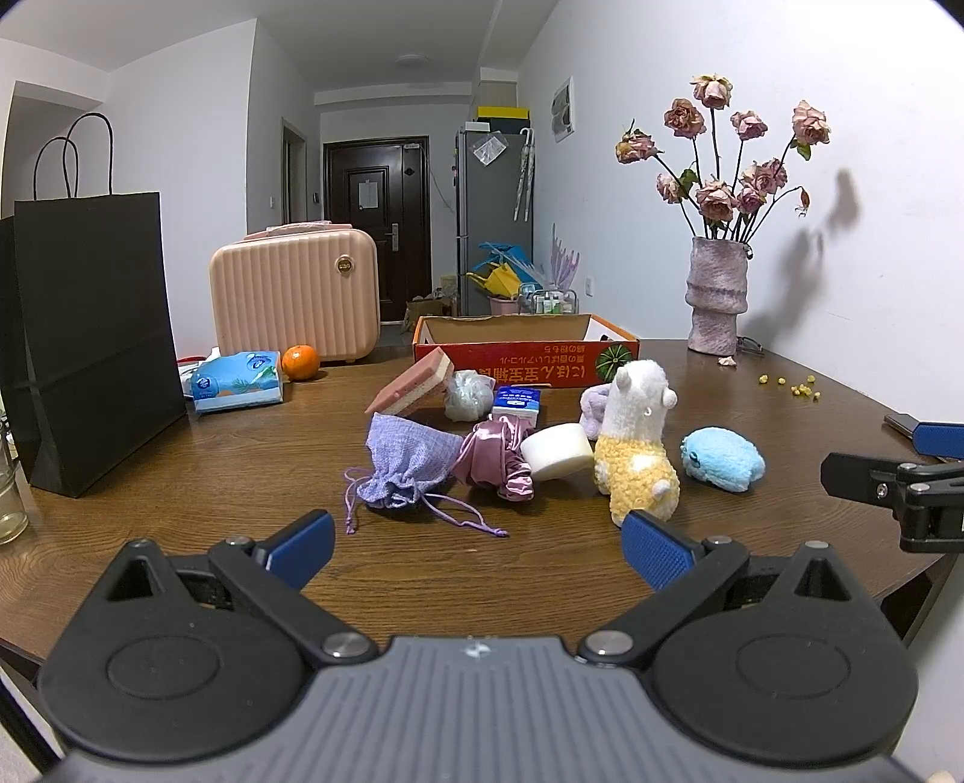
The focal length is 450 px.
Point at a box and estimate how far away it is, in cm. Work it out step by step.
Position in the image: (560, 352)
Edges: (413, 353), (638, 349)
Size in pixels = √((638 - 413)² + (353 - 349)²) = 225 px
Actual size ≈ 32.6 cm
Depth = focal length · actual size / size in pixels = 450 · 32.6 / 225 = 65.2 cm
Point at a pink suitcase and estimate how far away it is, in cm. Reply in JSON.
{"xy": [286, 286], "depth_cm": 71.0}
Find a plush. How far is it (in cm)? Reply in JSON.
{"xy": [721, 458], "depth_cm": 37.5}
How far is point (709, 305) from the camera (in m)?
0.810
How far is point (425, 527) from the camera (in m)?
0.346
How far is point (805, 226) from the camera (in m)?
0.732
